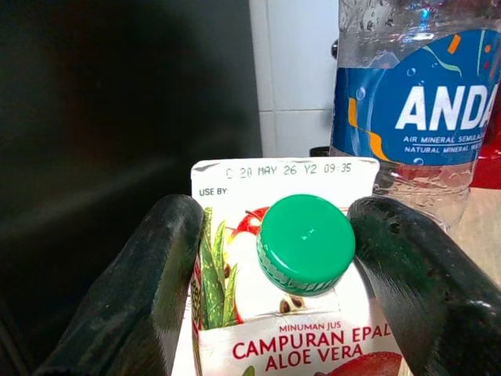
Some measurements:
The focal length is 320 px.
**Question:** Estimate the distance that separates the juice carton at (290, 314) and the green cap at (305, 244). Answer in centimetres. Round it.
**Answer:** 2

**Question:** What would you say the width of the green cap at (305, 244) is in centimetres? Round it.
**Answer:** 3

